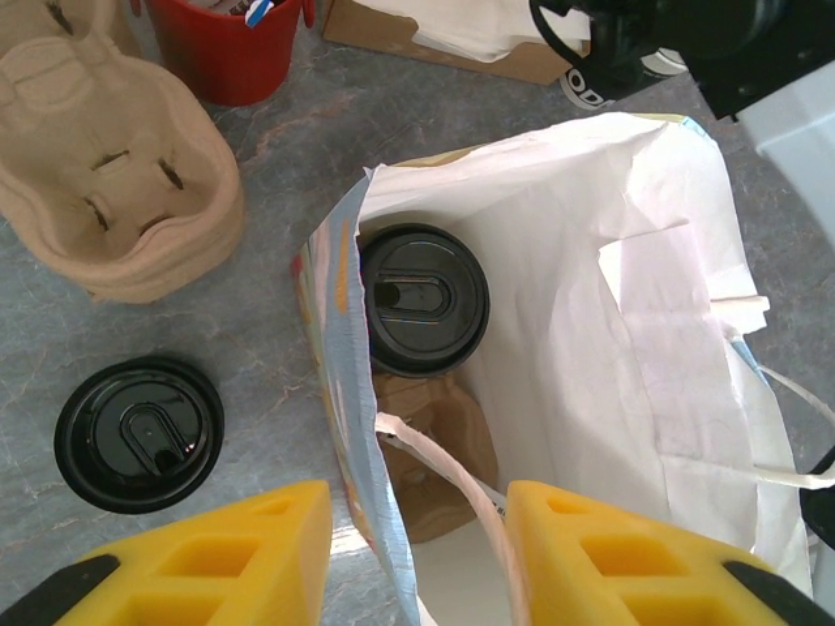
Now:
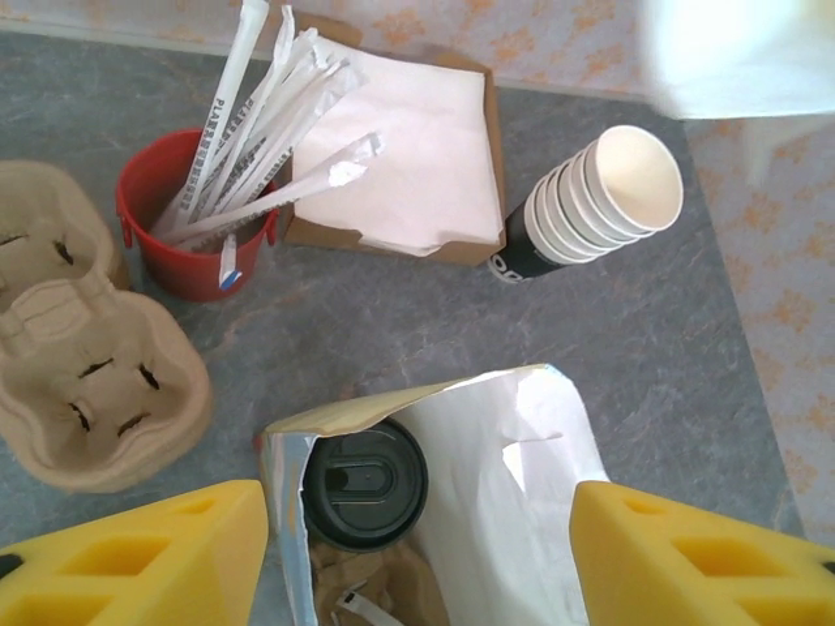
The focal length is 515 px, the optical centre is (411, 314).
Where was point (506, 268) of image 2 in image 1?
[585, 86]
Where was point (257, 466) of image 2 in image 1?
[296, 291]
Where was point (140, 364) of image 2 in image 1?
[160, 159]
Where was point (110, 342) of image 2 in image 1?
[123, 128]
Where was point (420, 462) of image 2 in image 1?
[482, 284]
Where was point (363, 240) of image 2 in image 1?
[418, 37]
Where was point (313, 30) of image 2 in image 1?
out of view
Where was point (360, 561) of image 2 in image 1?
[406, 395]
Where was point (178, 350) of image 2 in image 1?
[200, 133]
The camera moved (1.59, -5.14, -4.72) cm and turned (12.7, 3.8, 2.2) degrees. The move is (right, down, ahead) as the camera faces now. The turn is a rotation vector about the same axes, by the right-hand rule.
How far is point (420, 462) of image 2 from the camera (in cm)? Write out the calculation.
Same point in image 1: (482, 284)
Lens distortion: small
Corrected for the turn = (482, 284) rotated by (-12.7, -3.8, -2.2) degrees = (449, 397)
Shift in y = 397 - 462 = -65 px
Pixels from centre = 397 - 314 = 83 px
Depth = (focal length · move down - pixels from centre · move ahead) / shift = (515 · (-5.14) - 83 · (-4.72)) / (-65) = (-2647.1 - (-391.76)) / (-65) = -2255.34 / (-65) = 34.7 cm
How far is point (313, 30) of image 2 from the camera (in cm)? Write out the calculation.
Same point in image 1: out of view, so can't triangulate
Depth ≈ 30.6 cm
